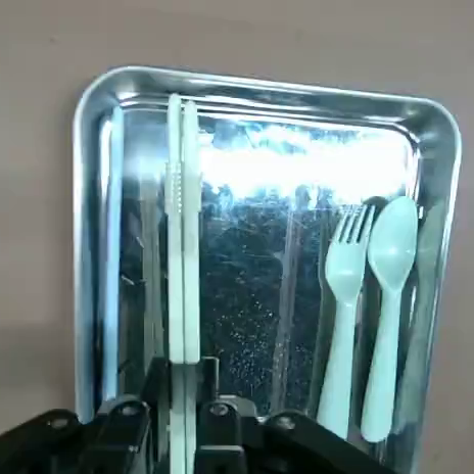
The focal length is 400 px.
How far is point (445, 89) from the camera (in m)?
0.23
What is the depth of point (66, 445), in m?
0.10
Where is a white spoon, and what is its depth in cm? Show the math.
Position in the image: (388, 307)
Edge pixels: (378, 441), (395, 198)
Size in pixels = sqrt((395 - 378)^2 + (441 - 198)^2) = 244 px
Actual size ≈ 14.6 cm
Depth = focal length * actual size / size in pixels = 400 * 14.6 / 244 = 23.9 cm
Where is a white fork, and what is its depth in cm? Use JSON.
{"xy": [343, 307], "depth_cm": 22.8}
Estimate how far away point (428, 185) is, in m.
0.23
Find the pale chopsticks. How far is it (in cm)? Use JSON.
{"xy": [182, 256], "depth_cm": 14.1}
